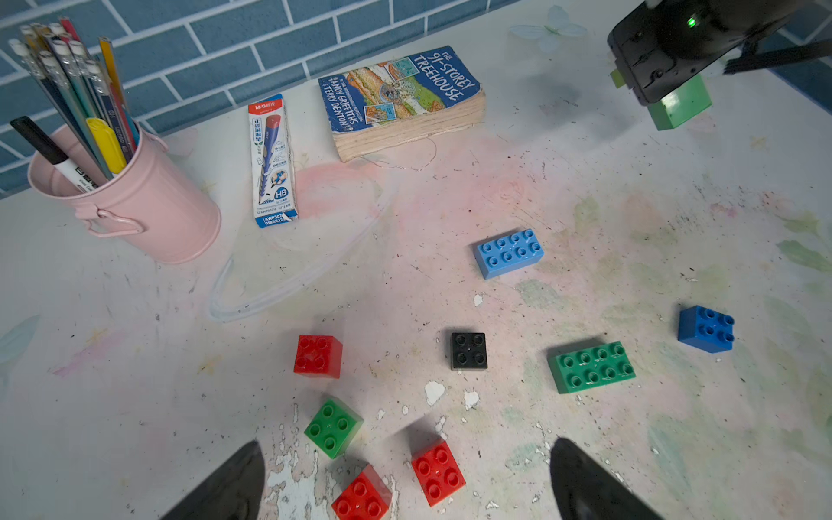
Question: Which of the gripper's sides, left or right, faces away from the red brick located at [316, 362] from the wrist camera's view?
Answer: right

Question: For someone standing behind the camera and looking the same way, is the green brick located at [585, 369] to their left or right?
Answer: right

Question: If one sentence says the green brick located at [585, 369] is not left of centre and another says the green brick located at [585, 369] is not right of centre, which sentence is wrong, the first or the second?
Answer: the second

